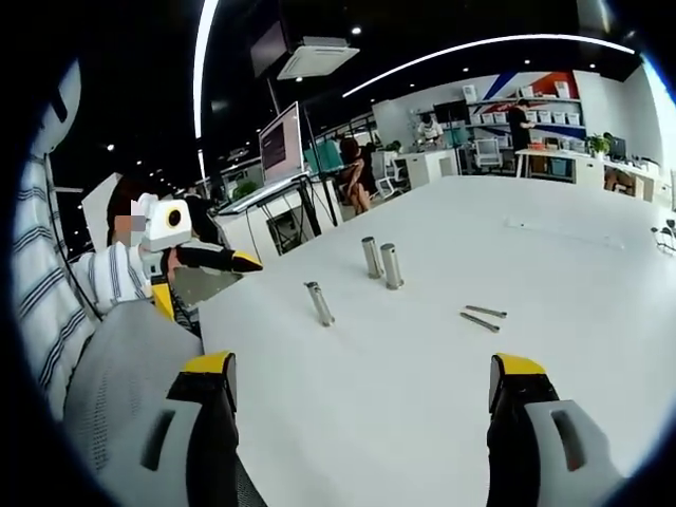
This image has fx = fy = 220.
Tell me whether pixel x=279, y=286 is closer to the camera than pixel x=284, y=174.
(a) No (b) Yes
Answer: (b)
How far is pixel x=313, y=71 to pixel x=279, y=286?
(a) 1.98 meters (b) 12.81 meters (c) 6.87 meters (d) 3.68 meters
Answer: (d)
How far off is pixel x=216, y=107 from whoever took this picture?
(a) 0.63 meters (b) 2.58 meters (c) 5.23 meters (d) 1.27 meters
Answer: (b)
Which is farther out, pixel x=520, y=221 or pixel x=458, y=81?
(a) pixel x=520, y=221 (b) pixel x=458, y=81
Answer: (b)
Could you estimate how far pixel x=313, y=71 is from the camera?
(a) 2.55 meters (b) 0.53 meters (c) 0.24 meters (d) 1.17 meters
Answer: (a)
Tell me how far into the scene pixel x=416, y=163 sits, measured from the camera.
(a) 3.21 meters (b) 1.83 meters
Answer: (a)
